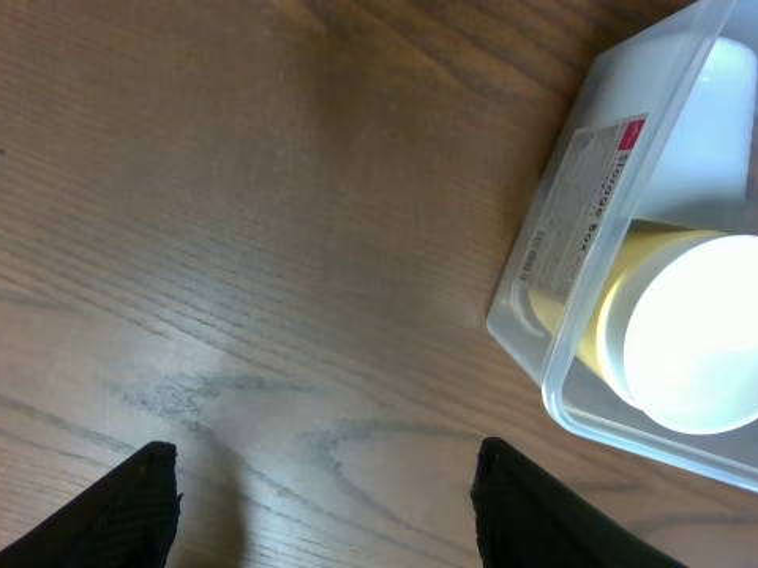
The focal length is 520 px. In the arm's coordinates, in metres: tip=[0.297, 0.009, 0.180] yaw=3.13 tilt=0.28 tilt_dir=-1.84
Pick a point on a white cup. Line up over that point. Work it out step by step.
White cup: at (690, 128)
Spot straight below the gripper: (288, 281)
Error right in the image ≈ 0.163 m
Error up in the image ≈ 0.077 m
Image right, in the arm's axes = (cos(yaw), sin(yaw)) = (cos(3.13), sin(3.13)) = (-1.000, 0.012)
Image up, in the arm's axes = (-sin(yaw), cos(yaw)) = (-0.012, -1.000)
Move = error right × image right + error up × image up = 0.163 × (-1.000, 0.012) + 0.077 × (-0.012, -1.000) = (-0.164, -0.075) m
Target = tip + move = (0.297, 0.009) + (-0.164, -0.075) = (0.133, -0.066) m
Length of the move = √((-0.164)² + (-0.075)²) = 0.180 m
Lined up before moving (within 0.02 m)? 0.180 ≥ 0.02, so no
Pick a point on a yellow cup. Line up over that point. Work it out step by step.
Yellow cup: at (714, 330)
Spot straight below the gripper: (288, 281)
Error right in the image ≈ 0.158 m
Error up in the image ≈ 0.000 m
Image right, in the arm's axes = (cos(yaw), sin(yaw)) = (cos(3.13), sin(3.13)) = (-1.000, 0.012)
Image up, in the arm's axes = (-sin(yaw), cos(yaw)) = (-0.012, -1.000)
Move = error right × image right + error up × image up = 0.158 × (-1.000, 0.012) + 0.000 × (-0.012, -1.000) = (-0.158, 0.002) m
Target = tip + move = (0.297, 0.009) + (-0.158, 0.002) = (0.139, 0.011) m
Length of the move = √((-0.158)² + 0.002²) = 0.158 m
Lined up before moving (within 0.02 m)? 0.158 ≥ 0.02, so no
